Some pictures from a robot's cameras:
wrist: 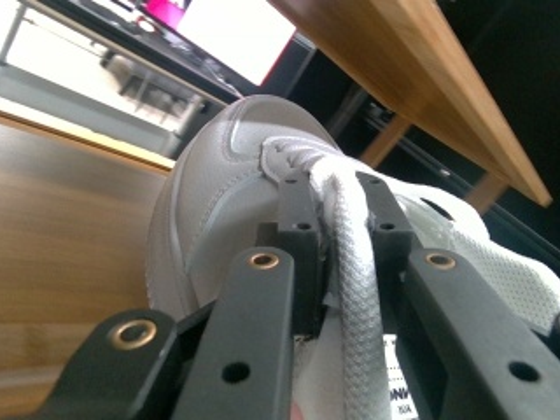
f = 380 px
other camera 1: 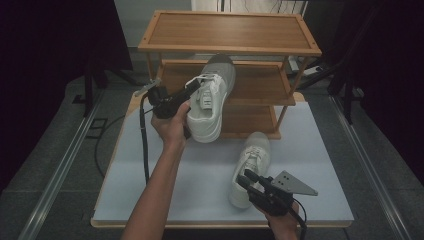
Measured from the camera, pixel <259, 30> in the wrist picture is 1.6 m away.
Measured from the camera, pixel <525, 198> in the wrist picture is 1.0 m away.
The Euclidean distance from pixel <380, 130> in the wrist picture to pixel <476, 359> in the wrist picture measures 1.5 m.
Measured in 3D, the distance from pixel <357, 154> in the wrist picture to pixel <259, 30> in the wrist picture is 0.6 m.
